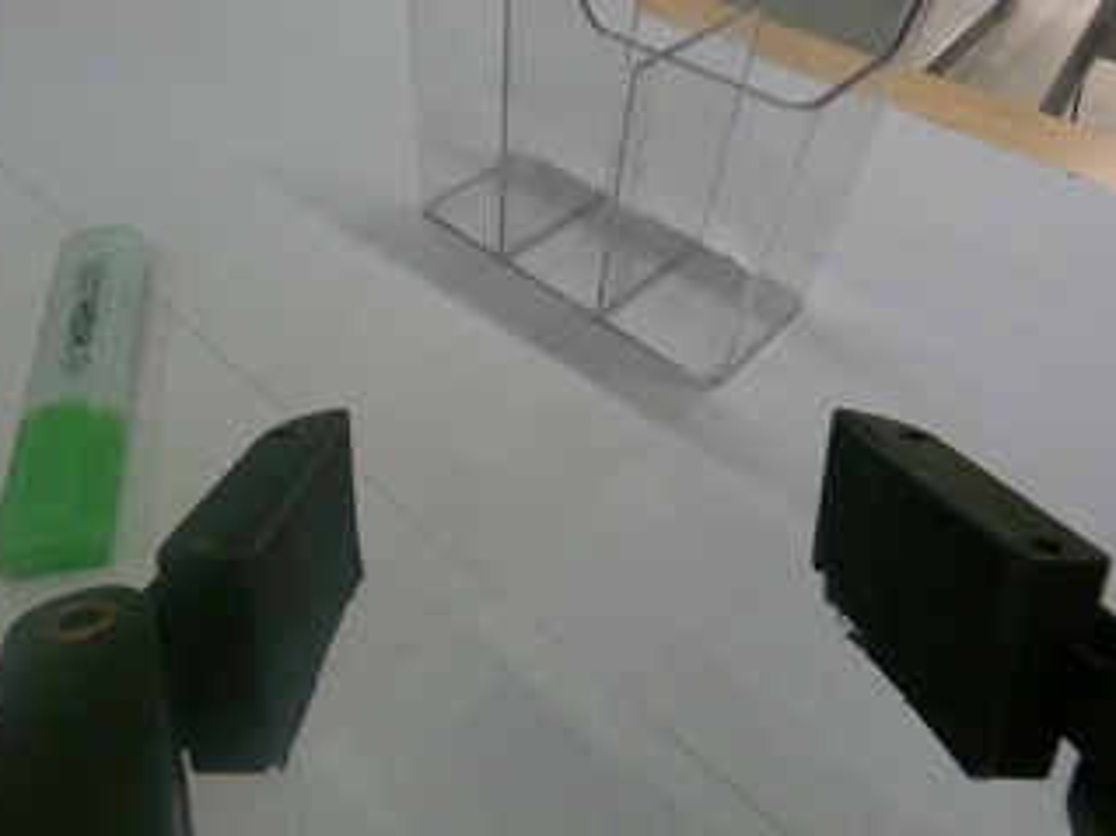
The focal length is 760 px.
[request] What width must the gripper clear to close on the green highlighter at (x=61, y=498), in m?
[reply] 0.025 metres
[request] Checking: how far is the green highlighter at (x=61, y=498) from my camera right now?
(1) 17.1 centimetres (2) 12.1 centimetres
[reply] (1)
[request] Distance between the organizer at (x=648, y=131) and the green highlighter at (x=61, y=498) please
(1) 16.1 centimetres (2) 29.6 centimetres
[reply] (1)
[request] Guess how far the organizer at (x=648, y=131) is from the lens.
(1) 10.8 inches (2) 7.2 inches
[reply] (2)
